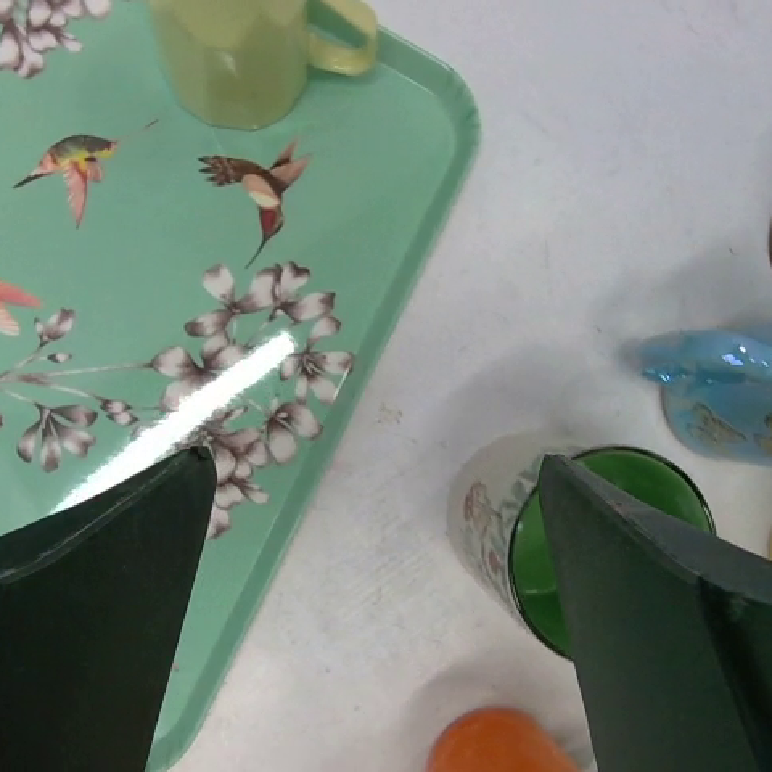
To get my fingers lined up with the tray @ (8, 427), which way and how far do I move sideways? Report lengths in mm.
205 mm to the left
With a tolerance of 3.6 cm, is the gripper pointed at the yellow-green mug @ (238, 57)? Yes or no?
No
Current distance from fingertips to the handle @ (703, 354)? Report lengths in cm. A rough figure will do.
Roughly 23 cm
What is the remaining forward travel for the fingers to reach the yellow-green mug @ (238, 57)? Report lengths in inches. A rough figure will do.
Roughly 9 in
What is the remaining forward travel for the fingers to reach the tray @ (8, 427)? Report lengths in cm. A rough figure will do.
Roughly 12 cm
